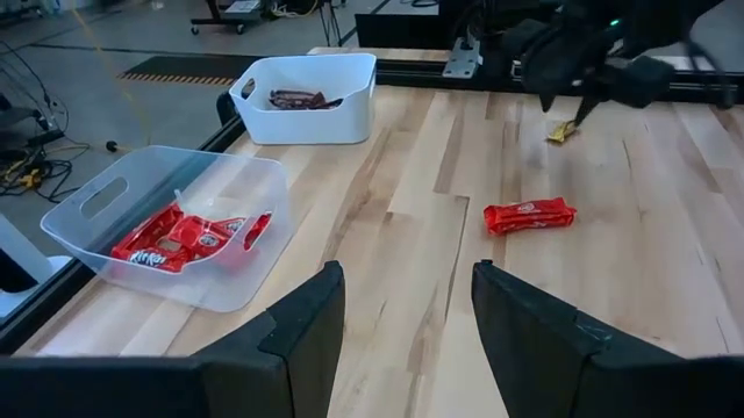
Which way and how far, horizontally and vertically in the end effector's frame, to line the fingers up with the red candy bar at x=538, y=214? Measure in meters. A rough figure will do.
0.16 meters to the right, 0.08 meters down
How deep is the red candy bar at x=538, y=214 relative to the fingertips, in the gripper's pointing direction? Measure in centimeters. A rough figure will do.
about 27 centimeters
